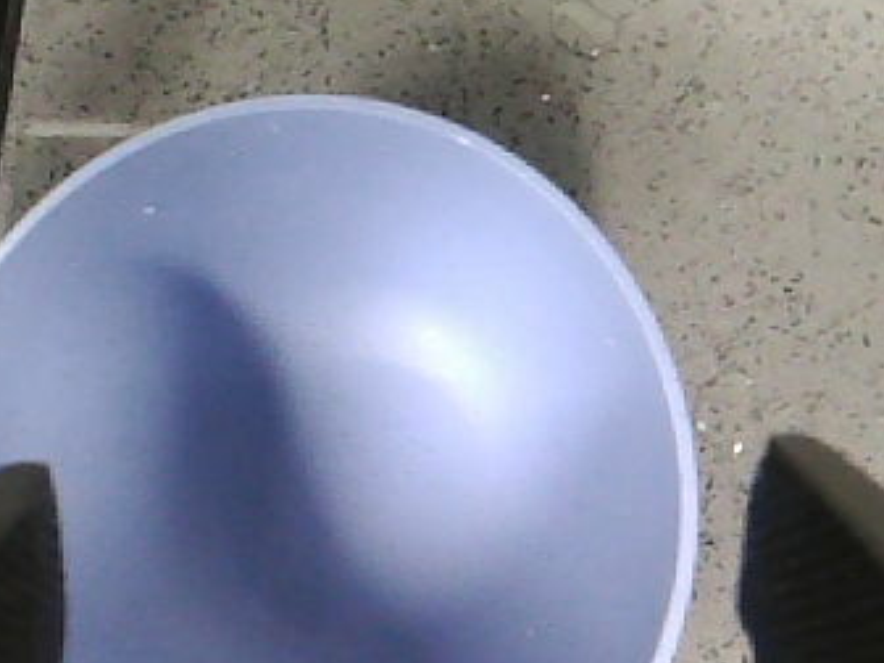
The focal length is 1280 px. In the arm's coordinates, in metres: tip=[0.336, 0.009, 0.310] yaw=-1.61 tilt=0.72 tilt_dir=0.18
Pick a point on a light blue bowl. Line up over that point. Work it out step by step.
Light blue bowl: pixel (338, 380)
Where the gripper would land: (556, 599)
Gap right in the image ≈ -0.050 m
Gap up in the image ≈ 0.051 m
Image right, in the arm's axes = (cos(yaw), sin(yaw)) = (cos(-1.61), sin(-1.61)) = (-0.039, -0.999)
Image up, in the arm's axes = (-sin(yaw), cos(yaw)) = (0.999, -0.039)
Move = gap right × image right + gap up × image up = -0.050 × (-0.039, -0.999) + 0.051 × (0.999, -0.039) = (0.053, 0.048) m
Goal = tip + move = (0.336, 0.009) + (0.053, 0.048) = (0.389, 0.057) m
Length of the move = √(0.053² + 0.048²) = 0.072 m
Lined up before moving (within 0.02 m)? 0.072 ≥ 0.02, so no
